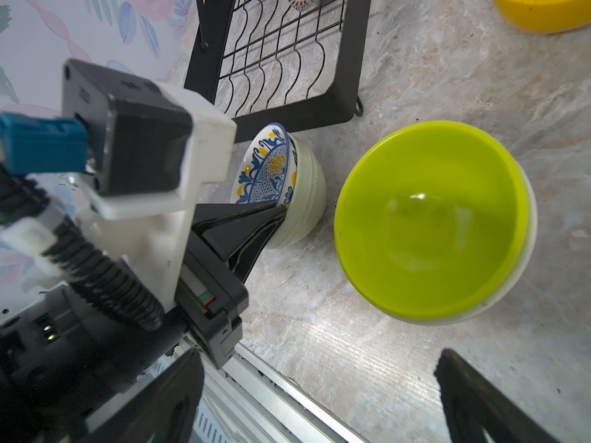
Between the dish rack located at (275,63) and the lime green bowl located at (430,226), the object the gripper's fingertips would have to travel farther to reach is the dish rack.
toward the yellow bowl located at (536,16), the camera-relative depth direction for the dish rack located at (275,63): closer
The lime green bowl located at (430,226), when compared with the yellow bowl located at (536,16) in the photo, sits on the left.
The lime green bowl located at (430,226) is the target; the vertical direction the yellow bowl located at (536,16) needs to travel in the image is down.
